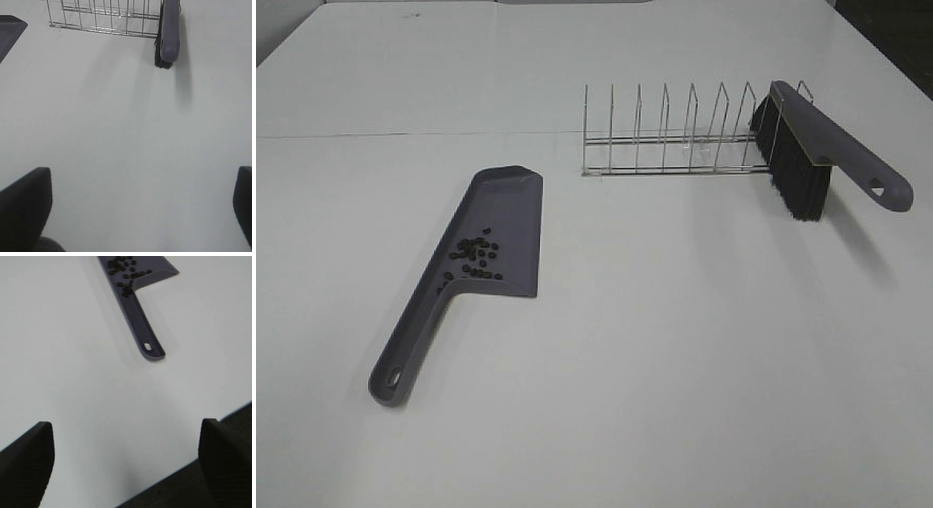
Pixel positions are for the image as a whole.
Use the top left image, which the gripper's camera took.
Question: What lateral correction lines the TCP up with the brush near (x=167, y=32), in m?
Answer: Around 0.043 metres to the right.

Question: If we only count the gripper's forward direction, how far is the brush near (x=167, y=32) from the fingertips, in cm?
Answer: Around 31.7 centimetres to go.

